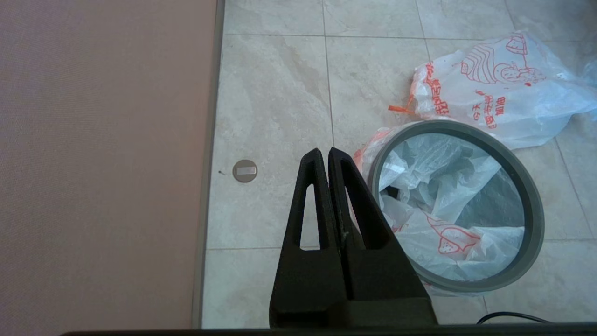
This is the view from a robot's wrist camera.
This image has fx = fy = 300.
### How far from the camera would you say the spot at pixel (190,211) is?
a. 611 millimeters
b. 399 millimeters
a

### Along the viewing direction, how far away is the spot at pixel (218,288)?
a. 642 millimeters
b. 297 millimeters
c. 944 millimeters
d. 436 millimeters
a

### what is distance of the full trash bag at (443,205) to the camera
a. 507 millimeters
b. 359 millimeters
a

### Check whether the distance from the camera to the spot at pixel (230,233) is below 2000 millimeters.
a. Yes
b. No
a

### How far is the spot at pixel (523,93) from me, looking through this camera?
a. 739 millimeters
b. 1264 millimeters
a

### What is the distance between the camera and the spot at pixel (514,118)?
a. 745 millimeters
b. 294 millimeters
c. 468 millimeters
a

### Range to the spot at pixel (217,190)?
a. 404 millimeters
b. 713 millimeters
b

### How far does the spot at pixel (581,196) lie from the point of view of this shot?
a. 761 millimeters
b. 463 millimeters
a

